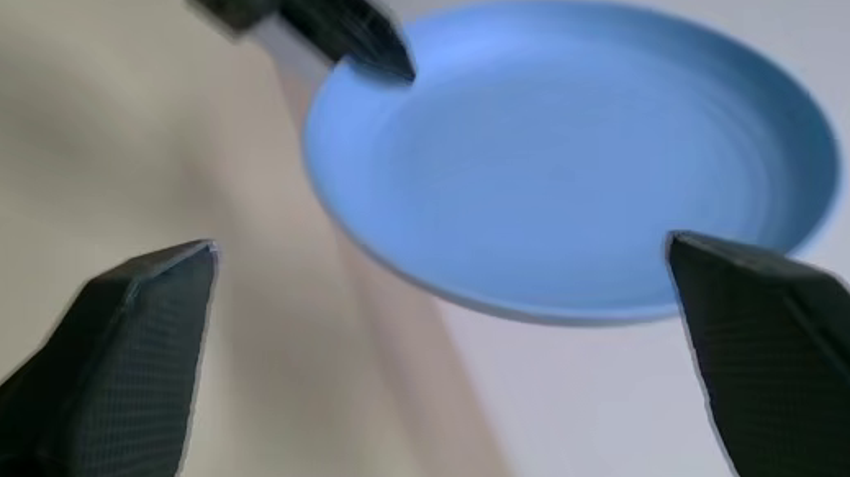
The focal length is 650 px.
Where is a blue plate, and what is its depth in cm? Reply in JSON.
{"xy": [587, 153], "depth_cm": 24.7}
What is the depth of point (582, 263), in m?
0.22
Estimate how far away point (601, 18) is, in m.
0.29
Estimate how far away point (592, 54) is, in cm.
28.7
